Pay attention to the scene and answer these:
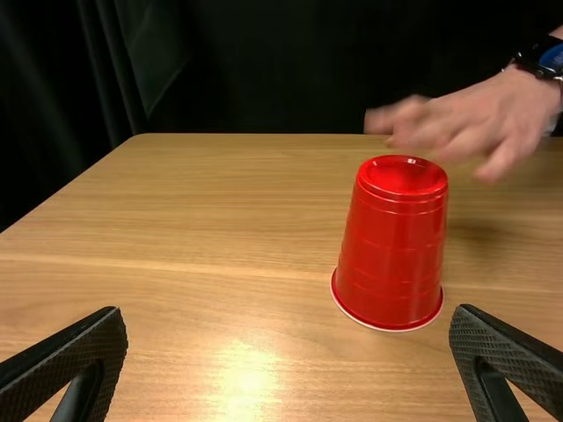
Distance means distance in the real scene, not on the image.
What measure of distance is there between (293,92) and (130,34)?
1.049ft

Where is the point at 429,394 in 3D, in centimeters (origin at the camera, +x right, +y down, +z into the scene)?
(9.5, 12.1, 22.2)

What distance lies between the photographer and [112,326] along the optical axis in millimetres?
76

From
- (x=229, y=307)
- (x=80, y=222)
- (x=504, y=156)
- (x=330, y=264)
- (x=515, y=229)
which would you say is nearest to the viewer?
(x=504, y=156)

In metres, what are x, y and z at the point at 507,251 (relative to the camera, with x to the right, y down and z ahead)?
(0.217, 0.042, 0.332)

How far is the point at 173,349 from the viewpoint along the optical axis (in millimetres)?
260

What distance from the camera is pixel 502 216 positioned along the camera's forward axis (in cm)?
37.9

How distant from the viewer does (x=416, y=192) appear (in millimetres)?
221

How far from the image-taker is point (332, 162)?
1.678ft

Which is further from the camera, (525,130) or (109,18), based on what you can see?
(109,18)

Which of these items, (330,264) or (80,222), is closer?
(330,264)

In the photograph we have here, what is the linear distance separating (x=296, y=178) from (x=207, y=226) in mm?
147

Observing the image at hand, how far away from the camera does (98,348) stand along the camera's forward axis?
7.0 cm

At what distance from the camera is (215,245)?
36.3 cm

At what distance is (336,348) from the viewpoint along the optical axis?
0.254 meters

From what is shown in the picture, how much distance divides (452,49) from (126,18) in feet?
1.866

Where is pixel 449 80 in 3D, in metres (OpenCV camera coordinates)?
(0.278, -0.218, 0.575)

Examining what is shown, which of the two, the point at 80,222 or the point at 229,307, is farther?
the point at 80,222

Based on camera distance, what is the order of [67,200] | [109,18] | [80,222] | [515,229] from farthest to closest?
[109,18] → [67,200] → [80,222] → [515,229]

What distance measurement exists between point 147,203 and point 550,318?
43.2 centimetres

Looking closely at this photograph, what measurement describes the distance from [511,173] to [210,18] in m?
0.530

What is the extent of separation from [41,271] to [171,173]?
216mm

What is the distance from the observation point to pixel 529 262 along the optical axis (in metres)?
0.318
